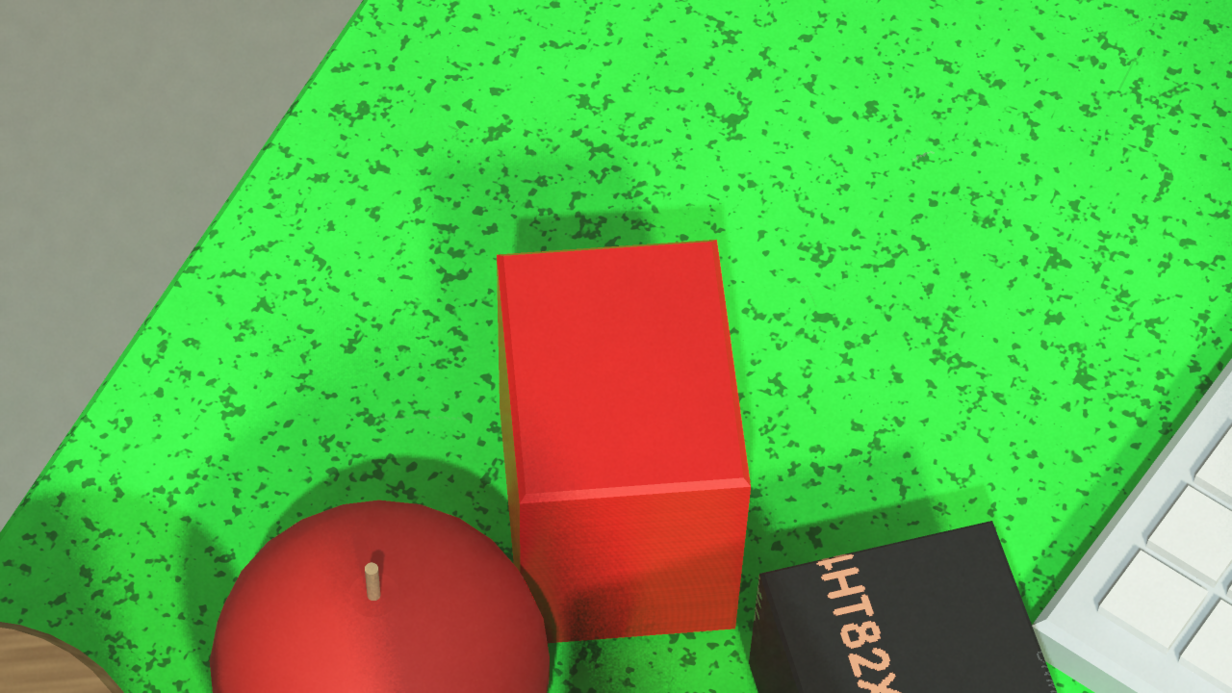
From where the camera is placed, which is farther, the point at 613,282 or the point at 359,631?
the point at 613,282

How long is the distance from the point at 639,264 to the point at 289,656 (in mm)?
107

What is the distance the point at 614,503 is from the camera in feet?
2.022

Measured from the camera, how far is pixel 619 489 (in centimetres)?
61.4

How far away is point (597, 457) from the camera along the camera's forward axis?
0.617 metres

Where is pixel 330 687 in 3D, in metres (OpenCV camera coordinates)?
(-0.053, 0.063, 0.595)

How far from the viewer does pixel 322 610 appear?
1.969ft

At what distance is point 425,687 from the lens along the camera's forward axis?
1.956 ft

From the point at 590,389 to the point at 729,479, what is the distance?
33 mm

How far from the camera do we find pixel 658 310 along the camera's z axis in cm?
63.5

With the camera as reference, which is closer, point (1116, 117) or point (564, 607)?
point (564, 607)

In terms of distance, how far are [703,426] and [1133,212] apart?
0.151m

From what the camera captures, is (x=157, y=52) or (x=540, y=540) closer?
(x=540, y=540)

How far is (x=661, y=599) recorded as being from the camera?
0.651 metres

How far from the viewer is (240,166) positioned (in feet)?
5.905

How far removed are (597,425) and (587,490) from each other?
0.56 inches

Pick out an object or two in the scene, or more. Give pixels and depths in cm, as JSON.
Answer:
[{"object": "block", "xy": [623, 438], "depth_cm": 62.0}]

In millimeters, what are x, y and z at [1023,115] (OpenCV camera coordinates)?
(93, -53, 739)
